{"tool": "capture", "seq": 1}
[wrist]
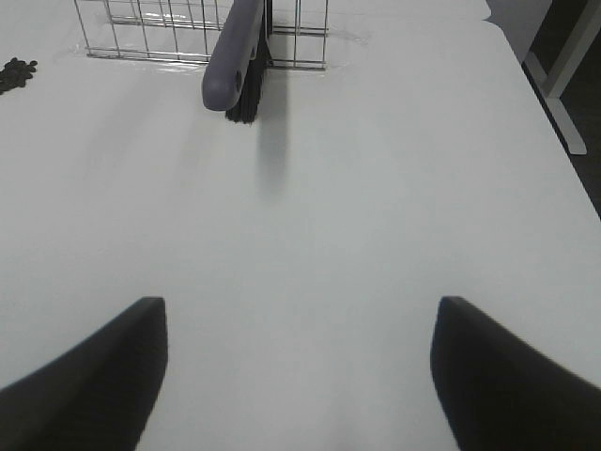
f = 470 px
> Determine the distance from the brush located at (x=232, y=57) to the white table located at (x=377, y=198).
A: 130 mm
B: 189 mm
B
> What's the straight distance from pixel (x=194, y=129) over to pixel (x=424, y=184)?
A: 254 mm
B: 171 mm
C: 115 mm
A
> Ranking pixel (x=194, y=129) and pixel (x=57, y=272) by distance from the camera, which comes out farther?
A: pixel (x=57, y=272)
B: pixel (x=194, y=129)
B
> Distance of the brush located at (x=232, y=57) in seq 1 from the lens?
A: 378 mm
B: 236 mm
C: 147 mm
A
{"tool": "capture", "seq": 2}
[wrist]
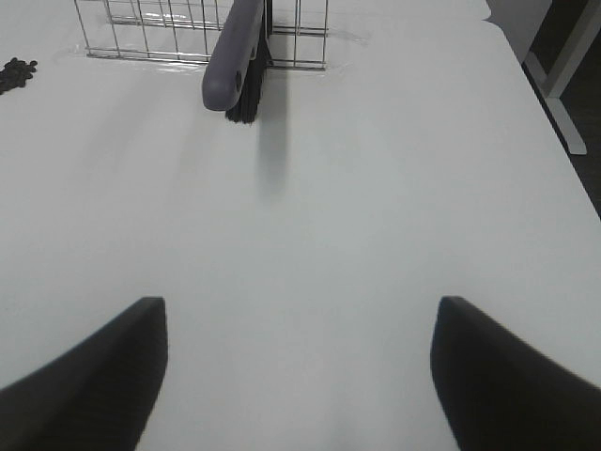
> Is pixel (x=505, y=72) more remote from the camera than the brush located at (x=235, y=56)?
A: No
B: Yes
B
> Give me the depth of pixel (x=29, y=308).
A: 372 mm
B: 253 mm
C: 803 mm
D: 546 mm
A
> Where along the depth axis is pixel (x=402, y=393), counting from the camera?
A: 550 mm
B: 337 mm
B
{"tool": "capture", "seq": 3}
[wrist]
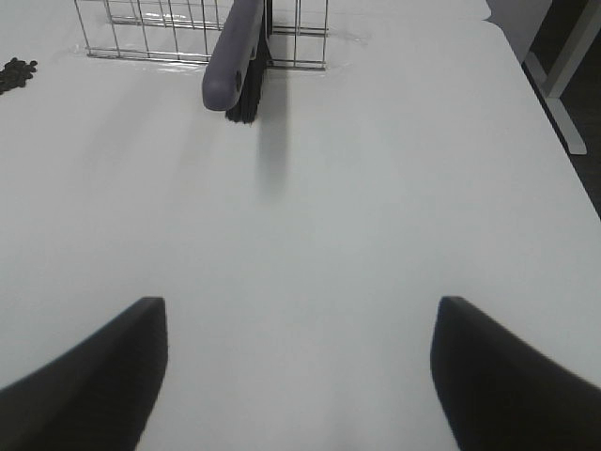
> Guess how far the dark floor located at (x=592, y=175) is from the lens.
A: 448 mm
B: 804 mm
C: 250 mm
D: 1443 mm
D
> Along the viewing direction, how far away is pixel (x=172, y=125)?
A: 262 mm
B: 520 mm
B
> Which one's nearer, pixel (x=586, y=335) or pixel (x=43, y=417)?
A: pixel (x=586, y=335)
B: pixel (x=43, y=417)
B
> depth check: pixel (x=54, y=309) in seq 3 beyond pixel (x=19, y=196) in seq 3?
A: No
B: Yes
A
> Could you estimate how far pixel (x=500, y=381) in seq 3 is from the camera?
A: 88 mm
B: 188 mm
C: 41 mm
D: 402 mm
A
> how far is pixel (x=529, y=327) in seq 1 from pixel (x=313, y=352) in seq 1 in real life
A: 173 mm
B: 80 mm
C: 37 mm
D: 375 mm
A
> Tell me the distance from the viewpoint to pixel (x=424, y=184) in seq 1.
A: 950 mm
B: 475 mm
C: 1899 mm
B
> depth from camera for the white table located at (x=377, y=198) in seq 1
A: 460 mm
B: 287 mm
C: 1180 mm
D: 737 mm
A
